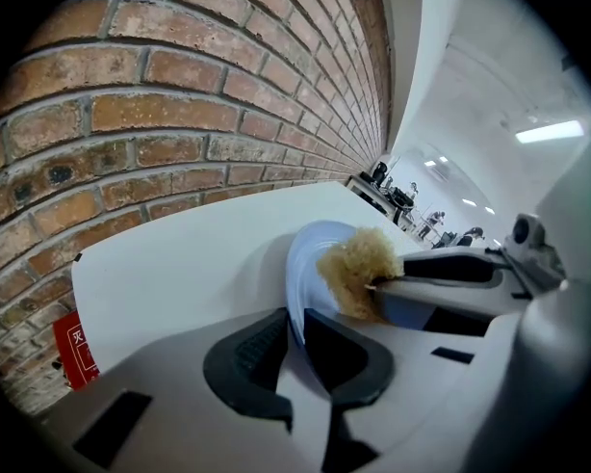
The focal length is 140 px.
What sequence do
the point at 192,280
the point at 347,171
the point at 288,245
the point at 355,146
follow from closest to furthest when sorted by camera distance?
the point at 192,280, the point at 288,245, the point at 355,146, the point at 347,171

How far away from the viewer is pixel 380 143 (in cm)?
152.8

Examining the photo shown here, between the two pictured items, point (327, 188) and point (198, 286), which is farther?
point (327, 188)

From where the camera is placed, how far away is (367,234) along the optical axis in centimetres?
9.8

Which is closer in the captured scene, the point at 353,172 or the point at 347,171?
the point at 347,171

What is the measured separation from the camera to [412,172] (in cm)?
322.8

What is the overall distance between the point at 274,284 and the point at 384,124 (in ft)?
5.635

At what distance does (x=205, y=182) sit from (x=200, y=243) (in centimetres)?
19.7

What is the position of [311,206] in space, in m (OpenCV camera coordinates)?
(0.034, -0.063, 0.305)

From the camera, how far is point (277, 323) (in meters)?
0.088

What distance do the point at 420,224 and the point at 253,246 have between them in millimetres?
5058

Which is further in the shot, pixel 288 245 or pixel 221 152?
pixel 221 152

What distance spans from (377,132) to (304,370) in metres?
1.656

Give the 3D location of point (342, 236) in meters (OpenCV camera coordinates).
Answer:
(0.072, 0.000, 0.221)

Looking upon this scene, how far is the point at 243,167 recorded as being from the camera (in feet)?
1.037

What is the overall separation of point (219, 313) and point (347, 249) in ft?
0.361

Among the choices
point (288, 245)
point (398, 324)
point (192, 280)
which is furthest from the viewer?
point (288, 245)

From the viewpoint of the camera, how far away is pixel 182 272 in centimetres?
10.4

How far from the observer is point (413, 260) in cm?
10.0

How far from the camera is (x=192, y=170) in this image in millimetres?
221

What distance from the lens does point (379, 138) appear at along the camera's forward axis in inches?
51.13

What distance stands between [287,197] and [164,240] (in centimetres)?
21.9

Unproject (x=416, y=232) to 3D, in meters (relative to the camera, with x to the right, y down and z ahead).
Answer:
(3.572, -0.124, 3.625)
